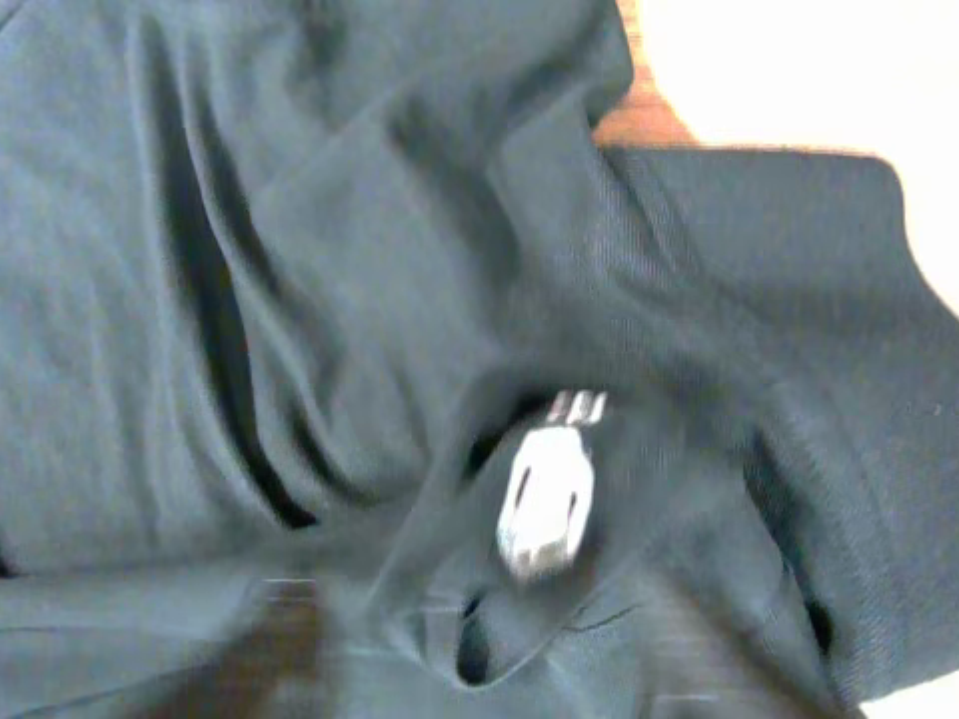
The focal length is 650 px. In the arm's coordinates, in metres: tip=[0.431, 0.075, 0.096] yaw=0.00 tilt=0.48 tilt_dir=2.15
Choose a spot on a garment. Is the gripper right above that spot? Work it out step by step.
Garment: at (264, 238)
Spot straight below the gripper: (579, 486)
Error right in the image ≈ -0.114 m
Error up in the image ≈ 0.071 m
Image right, in the arm's axes = (cos(yaw), sin(yaw)) = (cos(0.00), sin(0.00)) = (1.000, 0.000)
Image up, in the arm's axes = (-sin(yaw), cos(yaw)) = (0.000, 1.000)
Move = error right * image right + error up * image up = -0.114 * (1.000, 0.000) + 0.071 * (0.000, 1.000) = (-0.114, 0.071) m
Goal = tip + move = (0.431, 0.075) + (-0.114, 0.071) = (0.317, 0.146) m
Length of the move = sqrt((-0.114)^2 + 0.071^2) = 0.134 m
Lined up (within 0.02 m)? 0.134 >= 0.02, so no
